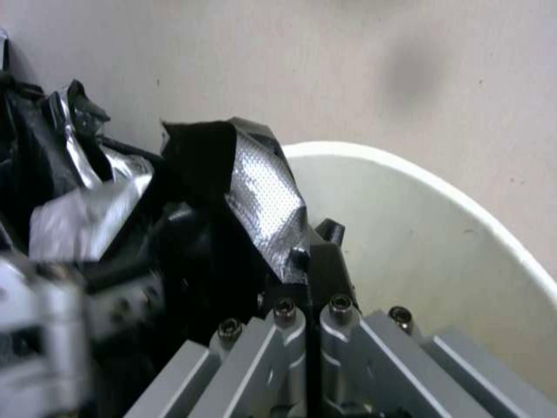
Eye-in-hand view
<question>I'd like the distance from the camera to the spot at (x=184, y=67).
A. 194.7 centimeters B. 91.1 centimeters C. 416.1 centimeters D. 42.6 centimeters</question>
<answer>D.</answer>
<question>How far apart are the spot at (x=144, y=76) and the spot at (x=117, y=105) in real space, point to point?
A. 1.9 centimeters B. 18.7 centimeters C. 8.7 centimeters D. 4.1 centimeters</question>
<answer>C.</answer>
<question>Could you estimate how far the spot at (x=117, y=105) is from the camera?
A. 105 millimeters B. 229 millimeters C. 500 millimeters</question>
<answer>C.</answer>
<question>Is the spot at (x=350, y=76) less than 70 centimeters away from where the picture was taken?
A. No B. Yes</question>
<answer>B.</answer>
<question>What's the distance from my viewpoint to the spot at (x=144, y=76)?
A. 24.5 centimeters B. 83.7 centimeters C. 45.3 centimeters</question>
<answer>C.</answer>
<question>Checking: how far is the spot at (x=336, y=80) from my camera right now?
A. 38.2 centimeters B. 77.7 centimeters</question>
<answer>A.</answer>
